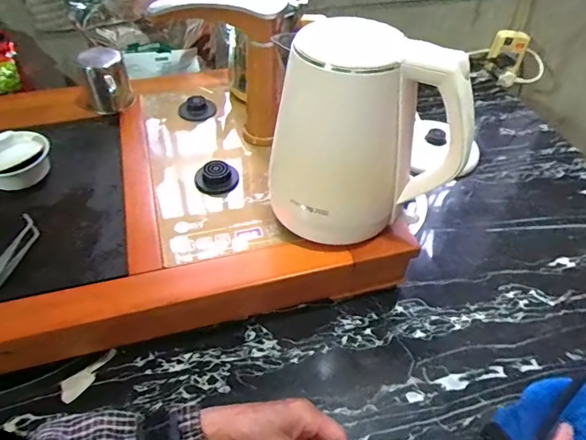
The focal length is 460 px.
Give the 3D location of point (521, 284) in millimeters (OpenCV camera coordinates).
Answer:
(292, 82, 591)

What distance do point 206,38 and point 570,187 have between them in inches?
26.27

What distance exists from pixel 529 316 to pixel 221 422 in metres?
0.386

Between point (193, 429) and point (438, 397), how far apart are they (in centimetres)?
25.4

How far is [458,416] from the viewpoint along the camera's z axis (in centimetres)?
46.9

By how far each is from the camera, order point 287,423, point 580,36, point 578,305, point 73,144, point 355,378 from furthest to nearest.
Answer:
point 580,36
point 73,144
point 578,305
point 355,378
point 287,423

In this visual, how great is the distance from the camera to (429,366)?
50.7cm

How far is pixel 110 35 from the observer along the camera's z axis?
0.841 meters

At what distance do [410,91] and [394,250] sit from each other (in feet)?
0.598

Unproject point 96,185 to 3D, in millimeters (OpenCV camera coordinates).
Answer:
(-269, -48, 622)

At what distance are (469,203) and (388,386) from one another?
1.087 feet

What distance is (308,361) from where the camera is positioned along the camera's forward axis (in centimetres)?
51.1

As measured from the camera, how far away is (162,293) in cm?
47.2

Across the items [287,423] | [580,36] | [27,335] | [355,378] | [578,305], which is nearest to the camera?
[287,423]

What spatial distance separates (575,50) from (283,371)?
3.775ft

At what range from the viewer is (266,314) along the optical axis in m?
0.544

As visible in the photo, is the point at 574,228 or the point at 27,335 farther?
the point at 574,228

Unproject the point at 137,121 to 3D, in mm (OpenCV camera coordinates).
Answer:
(-246, -156, 721)

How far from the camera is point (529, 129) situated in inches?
33.27

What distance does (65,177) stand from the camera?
0.619 m

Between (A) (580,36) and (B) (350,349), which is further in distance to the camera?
(A) (580,36)

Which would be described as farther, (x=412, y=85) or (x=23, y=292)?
(x=23, y=292)

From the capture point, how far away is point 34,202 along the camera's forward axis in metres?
0.585
